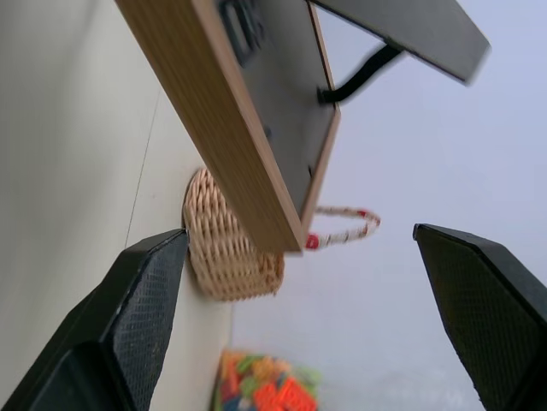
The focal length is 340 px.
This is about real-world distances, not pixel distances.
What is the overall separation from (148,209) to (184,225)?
0.083 m

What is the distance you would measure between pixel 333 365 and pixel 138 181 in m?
0.427

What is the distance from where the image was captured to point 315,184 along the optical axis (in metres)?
0.175

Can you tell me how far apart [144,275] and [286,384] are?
16.99 inches

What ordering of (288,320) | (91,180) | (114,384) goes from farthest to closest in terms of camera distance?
(288,320) → (91,180) → (114,384)

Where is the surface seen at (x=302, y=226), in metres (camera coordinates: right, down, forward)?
(0.014, 0.009, 0.145)

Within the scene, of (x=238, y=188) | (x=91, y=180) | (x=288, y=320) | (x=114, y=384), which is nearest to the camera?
(x=114, y=384)

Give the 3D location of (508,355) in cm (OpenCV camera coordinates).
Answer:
(4.6, 2.9, 6.5)

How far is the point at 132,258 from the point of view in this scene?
0.075m

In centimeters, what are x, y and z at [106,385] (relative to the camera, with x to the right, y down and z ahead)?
(-2.9, 3.3, 6.0)

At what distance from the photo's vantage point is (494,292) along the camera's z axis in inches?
2.68

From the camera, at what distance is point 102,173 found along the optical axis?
0.827 feet

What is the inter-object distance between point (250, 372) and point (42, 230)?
346 millimetres

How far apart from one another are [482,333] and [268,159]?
0.076 metres

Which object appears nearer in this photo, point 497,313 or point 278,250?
point 497,313

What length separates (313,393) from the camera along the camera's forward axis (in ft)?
1.461

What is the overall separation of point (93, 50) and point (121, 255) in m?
0.237

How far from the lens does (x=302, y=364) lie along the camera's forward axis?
1.784 ft

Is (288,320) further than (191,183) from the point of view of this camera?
Yes

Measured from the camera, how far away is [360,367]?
528 millimetres

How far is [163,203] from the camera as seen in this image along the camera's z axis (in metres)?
0.348

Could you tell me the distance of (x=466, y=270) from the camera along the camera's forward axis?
0.078 m

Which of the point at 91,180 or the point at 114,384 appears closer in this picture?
the point at 114,384
